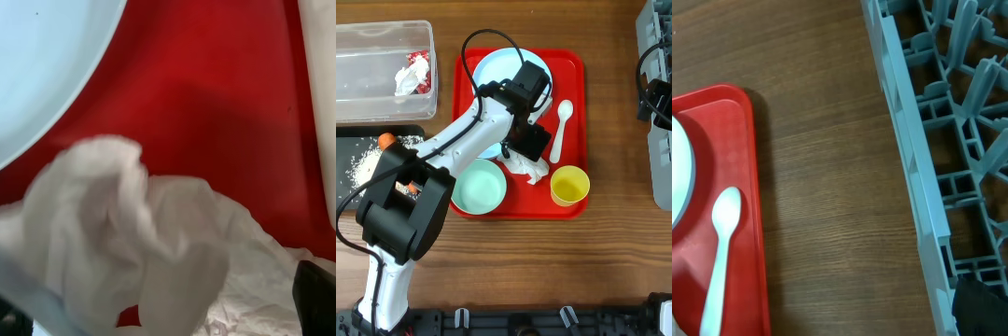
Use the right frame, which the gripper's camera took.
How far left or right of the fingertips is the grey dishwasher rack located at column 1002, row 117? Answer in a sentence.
The left/right displacement of the grey dishwasher rack located at column 1002, row 117 relative to the tool tip is 16.0 cm right.

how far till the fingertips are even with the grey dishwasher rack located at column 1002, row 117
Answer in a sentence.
The gripper's remaining advance to be level with the grey dishwasher rack located at column 1002, row 117 is 18.0 cm.

